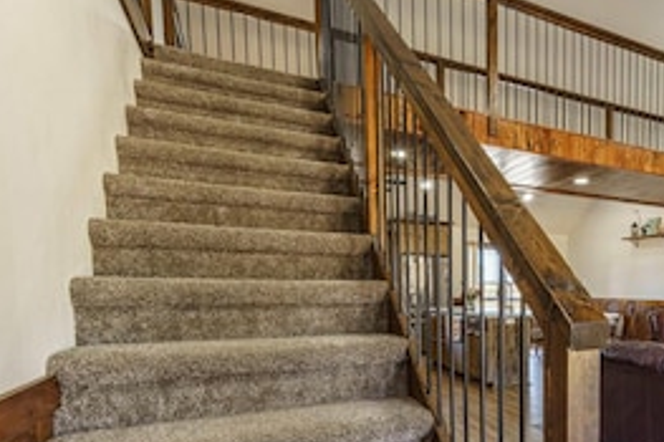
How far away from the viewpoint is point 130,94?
9.79 feet

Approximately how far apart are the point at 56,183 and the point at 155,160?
834 millimetres

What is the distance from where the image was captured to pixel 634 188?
5.16m

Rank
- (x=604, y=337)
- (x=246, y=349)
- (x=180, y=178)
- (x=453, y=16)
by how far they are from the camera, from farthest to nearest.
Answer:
(x=453, y=16) > (x=180, y=178) > (x=246, y=349) > (x=604, y=337)

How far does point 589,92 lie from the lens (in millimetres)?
6719

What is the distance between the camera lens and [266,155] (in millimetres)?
2830

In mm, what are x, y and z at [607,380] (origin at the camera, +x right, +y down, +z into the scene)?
(1640, 941, 2738)

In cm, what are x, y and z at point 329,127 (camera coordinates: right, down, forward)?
(7, -48, 328)

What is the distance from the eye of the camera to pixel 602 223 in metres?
8.37

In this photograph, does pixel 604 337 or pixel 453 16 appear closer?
pixel 604 337

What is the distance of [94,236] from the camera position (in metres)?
2.10

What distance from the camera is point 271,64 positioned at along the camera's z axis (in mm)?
6714

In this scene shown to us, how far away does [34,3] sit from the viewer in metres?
1.83

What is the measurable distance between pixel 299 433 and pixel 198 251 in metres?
0.96

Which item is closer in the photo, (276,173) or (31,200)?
(31,200)

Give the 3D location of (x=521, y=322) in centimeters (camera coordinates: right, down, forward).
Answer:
(35, 18, 90)

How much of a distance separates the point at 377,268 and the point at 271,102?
5.31ft

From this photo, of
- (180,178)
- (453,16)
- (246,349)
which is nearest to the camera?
(246,349)

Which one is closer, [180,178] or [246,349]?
[246,349]

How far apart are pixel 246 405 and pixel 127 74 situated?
1854 millimetres

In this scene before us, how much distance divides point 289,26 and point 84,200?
15.7 ft

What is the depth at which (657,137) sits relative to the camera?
6754 mm

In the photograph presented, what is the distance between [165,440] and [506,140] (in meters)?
3.61
